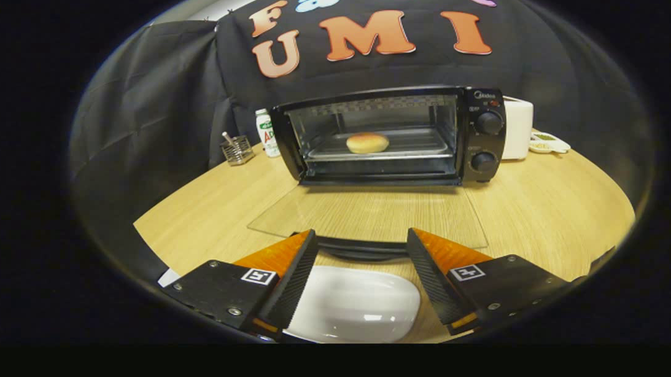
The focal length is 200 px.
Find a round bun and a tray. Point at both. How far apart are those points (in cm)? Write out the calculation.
Round bun: pixel (367, 142), depth ≈ 32.7 cm
Tray: pixel (417, 147), depth ≈ 32.3 cm
Offset across the image ≈ 8.3 cm
Depth offset = 32.7 − 32.3 = 0.4 cm
Distance = √(offset across the image² + depth offset²) = √(8.3² + 0.4²) = 8.3 cm
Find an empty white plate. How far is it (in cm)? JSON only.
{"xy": [355, 303], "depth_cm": 15.1}
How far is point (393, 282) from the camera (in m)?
0.170
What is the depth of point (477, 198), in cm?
27.8
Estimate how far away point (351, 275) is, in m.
0.186
